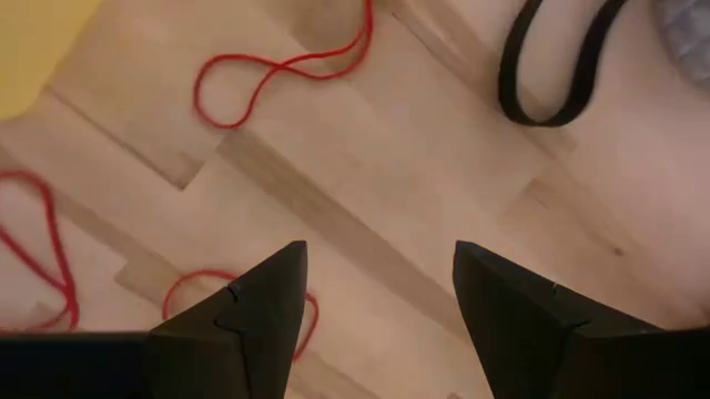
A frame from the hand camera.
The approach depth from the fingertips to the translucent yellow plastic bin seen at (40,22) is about 7 cm.
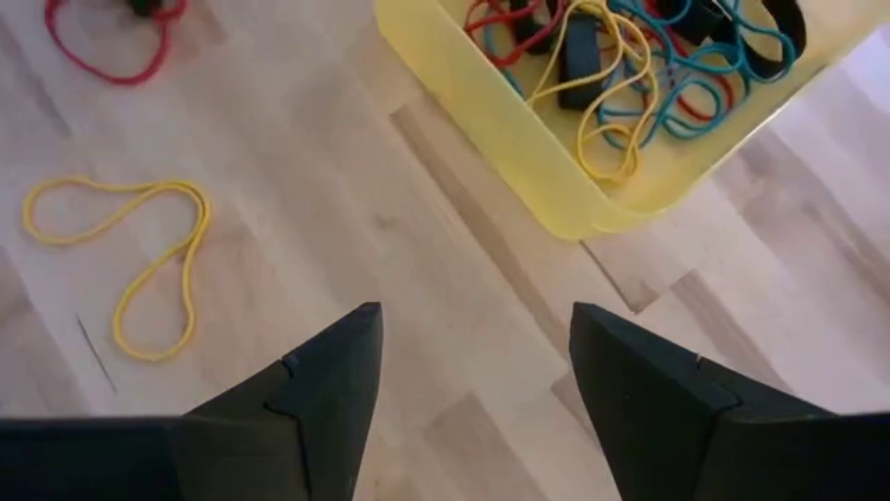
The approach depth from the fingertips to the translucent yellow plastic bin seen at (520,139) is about 10 cm.
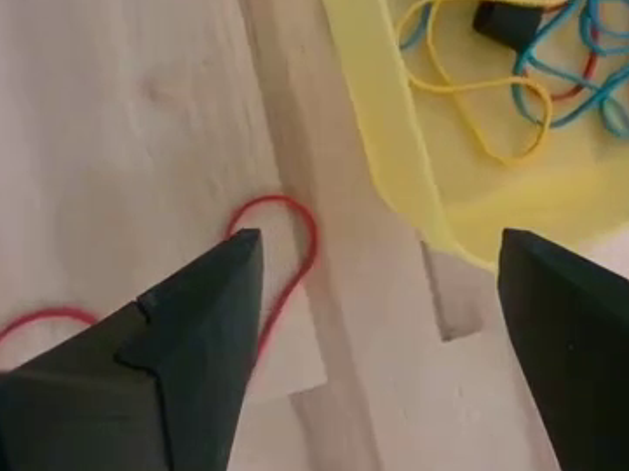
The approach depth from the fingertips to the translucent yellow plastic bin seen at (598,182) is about 11 cm.
